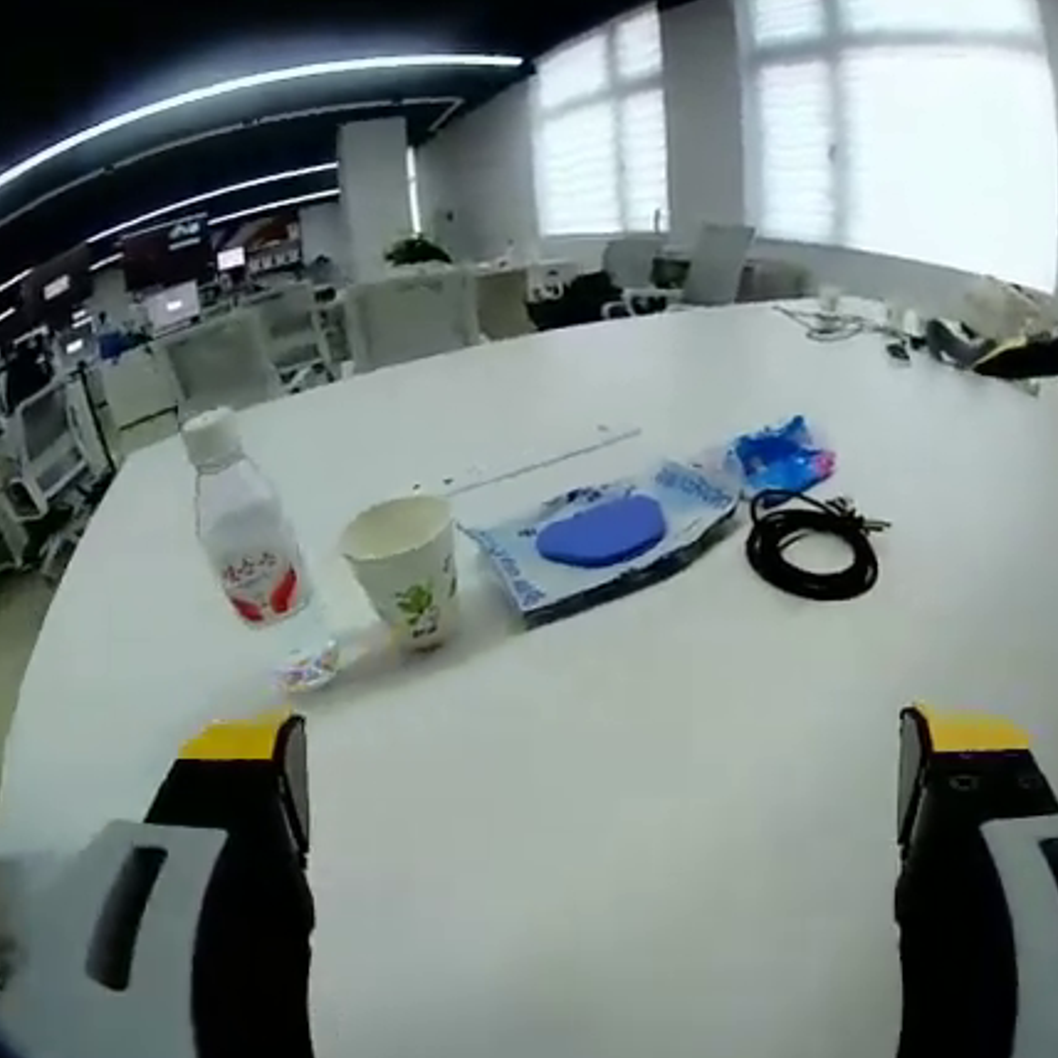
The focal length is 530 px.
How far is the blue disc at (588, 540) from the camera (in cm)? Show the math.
Physical span ~ 10.3 cm
Edges: (544, 555), (664, 515)
Apparent span = sqrt((664 - 544)**2 + (555 - 515)**2) = 126 px
Depth = focal length * physical span / apparent span = 530 * 10.3 / 126 = 43.3 cm
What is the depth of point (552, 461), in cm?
55.7
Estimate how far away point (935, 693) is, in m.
0.253
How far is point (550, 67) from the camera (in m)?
3.338
